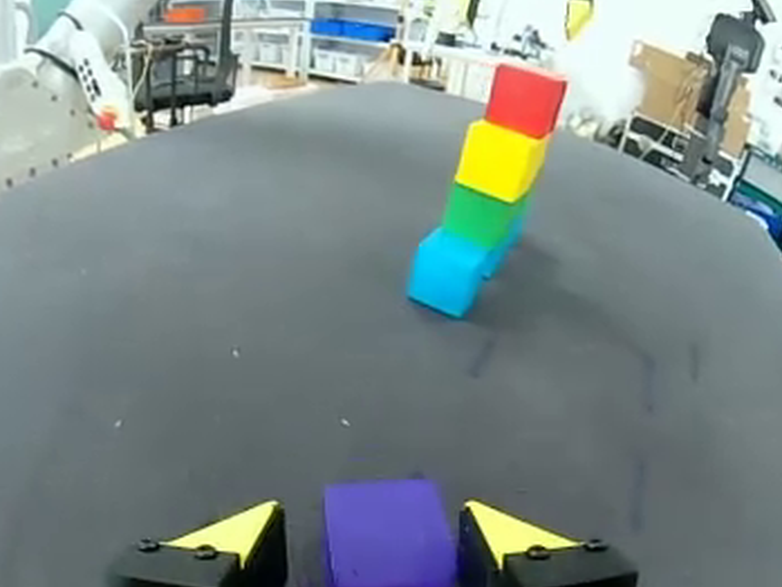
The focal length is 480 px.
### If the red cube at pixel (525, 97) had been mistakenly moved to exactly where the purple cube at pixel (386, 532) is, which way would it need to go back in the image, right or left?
right

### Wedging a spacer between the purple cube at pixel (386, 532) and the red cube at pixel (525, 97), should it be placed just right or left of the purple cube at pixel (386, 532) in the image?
right

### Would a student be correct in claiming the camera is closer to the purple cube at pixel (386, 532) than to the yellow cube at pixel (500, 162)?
yes

